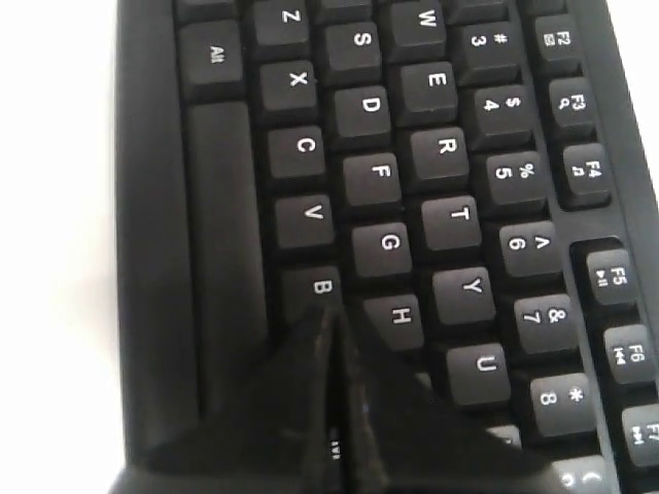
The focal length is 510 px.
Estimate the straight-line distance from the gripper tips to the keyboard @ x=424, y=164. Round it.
2in
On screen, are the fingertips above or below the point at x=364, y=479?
above
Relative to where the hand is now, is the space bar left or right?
left
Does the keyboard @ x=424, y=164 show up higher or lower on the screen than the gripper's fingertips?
higher
